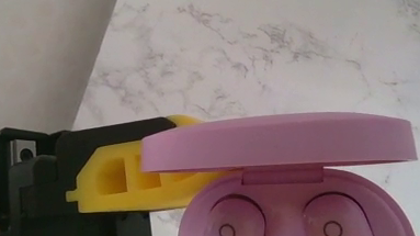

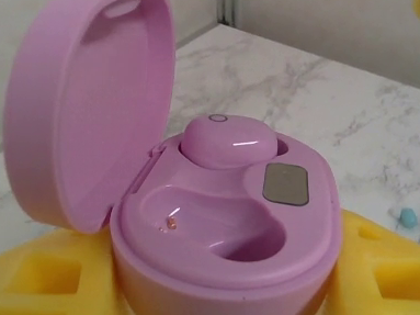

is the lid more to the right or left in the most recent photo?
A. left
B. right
A.
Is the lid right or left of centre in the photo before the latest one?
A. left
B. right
B.
